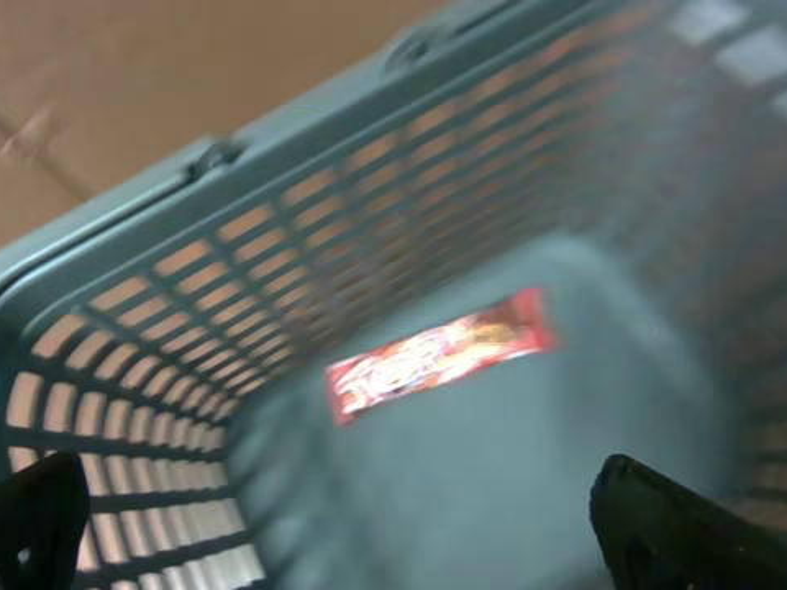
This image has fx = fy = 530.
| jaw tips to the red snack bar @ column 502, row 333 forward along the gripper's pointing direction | 29.4cm |
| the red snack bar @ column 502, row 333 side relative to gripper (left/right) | right |
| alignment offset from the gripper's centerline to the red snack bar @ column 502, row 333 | 13.1cm right, 13.9cm down |
